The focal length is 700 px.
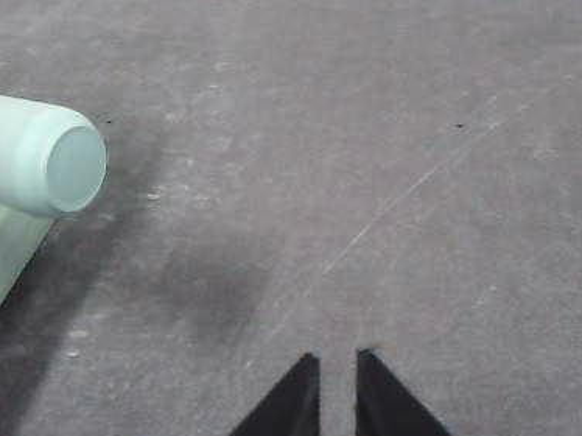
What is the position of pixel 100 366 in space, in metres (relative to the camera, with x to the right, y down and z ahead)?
(-0.074, 0.058, 0.282)

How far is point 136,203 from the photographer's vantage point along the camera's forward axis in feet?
1.24

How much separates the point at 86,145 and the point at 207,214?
16.6 cm

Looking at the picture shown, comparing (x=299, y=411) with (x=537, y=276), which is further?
(x=537, y=276)

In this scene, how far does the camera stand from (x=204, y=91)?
48.9cm

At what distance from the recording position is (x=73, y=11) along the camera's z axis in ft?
2.06

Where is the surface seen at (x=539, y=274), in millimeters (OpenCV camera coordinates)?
(114, 26, 317)

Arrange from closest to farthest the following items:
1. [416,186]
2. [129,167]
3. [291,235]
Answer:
1. [291,235]
2. [416,186]
3. [129,167]

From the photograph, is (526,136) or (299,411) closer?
(299,411)

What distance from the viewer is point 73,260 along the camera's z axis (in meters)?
0.34

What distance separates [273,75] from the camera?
0.51 meters

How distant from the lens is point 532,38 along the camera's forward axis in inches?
21.85

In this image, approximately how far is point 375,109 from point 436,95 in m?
0.05

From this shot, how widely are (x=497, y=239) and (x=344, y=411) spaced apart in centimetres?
13.0

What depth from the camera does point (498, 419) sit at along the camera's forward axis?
0.826 feet

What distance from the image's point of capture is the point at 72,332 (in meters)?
0.30

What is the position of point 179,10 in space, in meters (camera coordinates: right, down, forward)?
(-0.098, -0.184, 0.626)

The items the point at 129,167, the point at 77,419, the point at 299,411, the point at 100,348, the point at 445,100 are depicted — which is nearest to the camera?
the point at 299,411

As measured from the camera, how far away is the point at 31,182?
7.49 inches

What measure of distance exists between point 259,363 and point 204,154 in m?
0.17

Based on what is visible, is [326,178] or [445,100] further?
[445,100]

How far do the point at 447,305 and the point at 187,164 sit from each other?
180 mm

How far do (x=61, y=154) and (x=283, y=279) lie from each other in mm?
147
